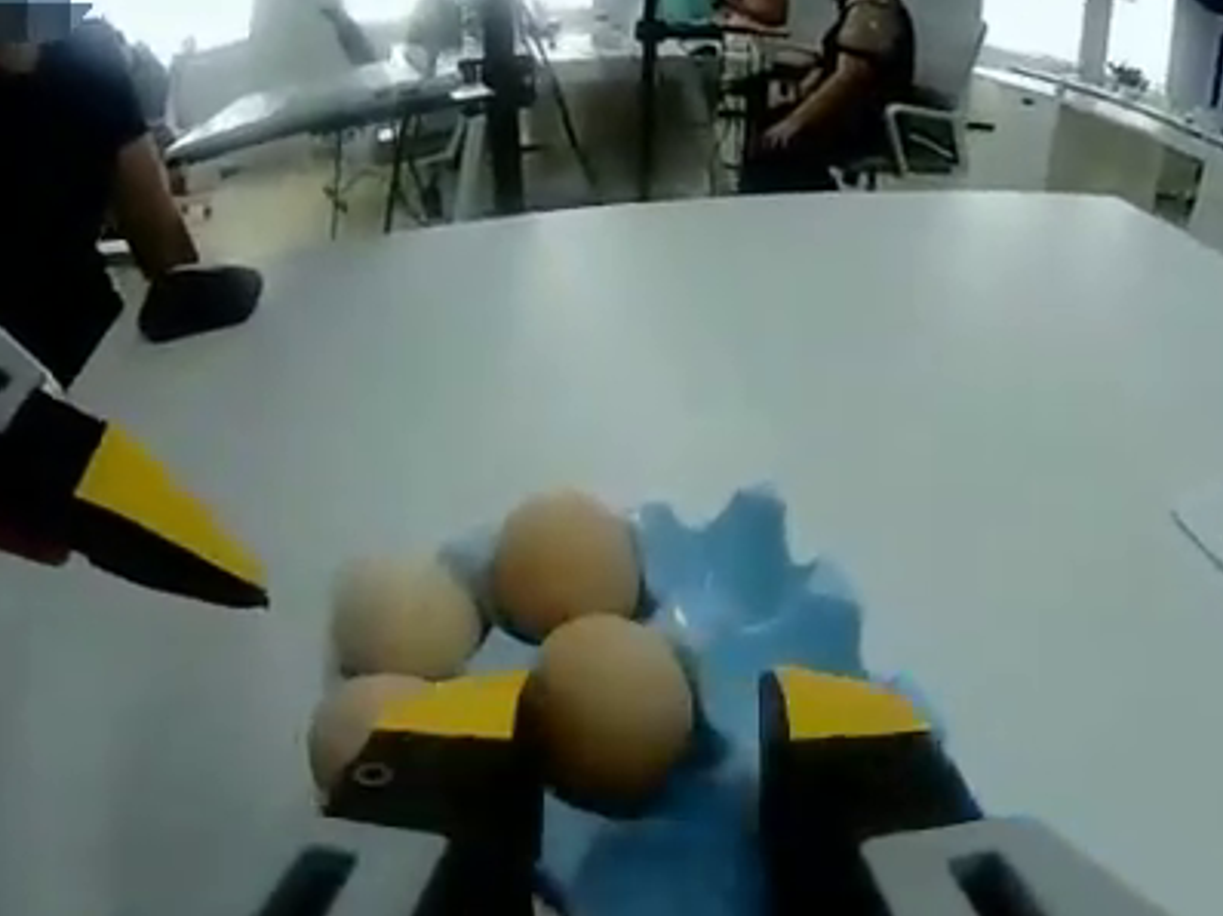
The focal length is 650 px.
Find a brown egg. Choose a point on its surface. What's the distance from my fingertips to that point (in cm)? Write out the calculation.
Where the fingertips would meet: pixel (705, 637), depth: about 12.8 cm
Brown egg: pixel (563, 564), depth: about 16.3 cm
Ahead = object depth - fingertip depth = 16.3 - 12.8 = 3.5 cm
Right of the fingertips: about -3.4 cm
Down from the fingertips: about -0.6 cm
Distance = sqrt(ahead^2 + right^2 + down^2) = sqrt(3.5^2 + (-3.4)^2 + (-0.6)^2) = 4.9 cm
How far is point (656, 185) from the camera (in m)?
1.946
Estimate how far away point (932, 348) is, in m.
0.362
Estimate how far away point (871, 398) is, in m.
0.317
